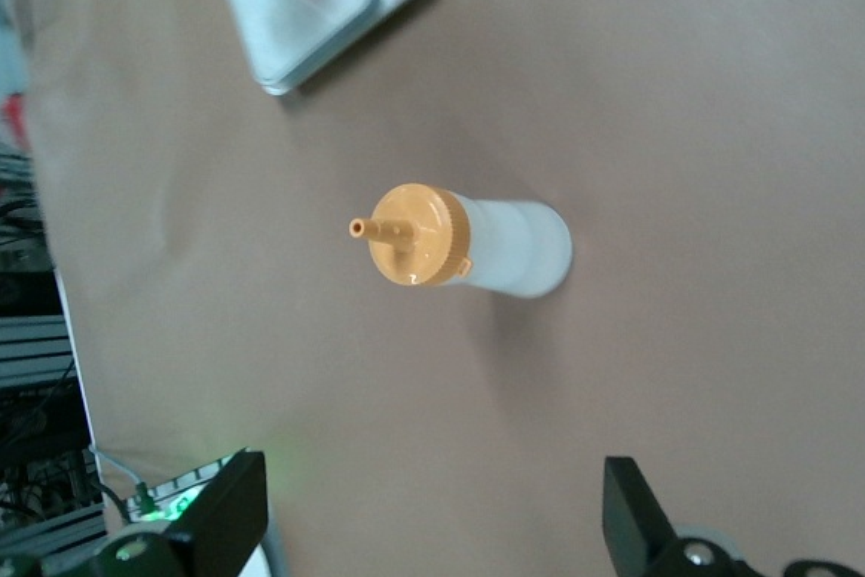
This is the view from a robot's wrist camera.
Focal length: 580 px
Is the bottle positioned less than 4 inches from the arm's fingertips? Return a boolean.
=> false
